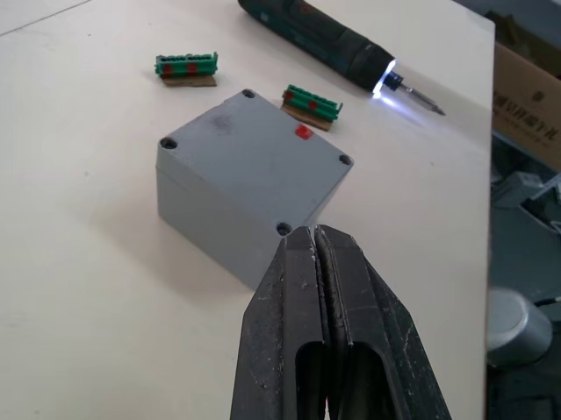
What's the depth to the spot at 221,171, in cm? Number only.
=> 15.9
Estimate depth: the spot at 522,345. [cm] Number only.
=> 33.4
How far is the spot at 203,236 from me, looking through this camera, in cm? Number only.
=> 18.2
What distance separates the lid seen at 255,138 from the camera, in cm? Number only.
=> 17.7
What's the camera depth reading for the spot at 246,331, in cm? Number only.
=> 6.2
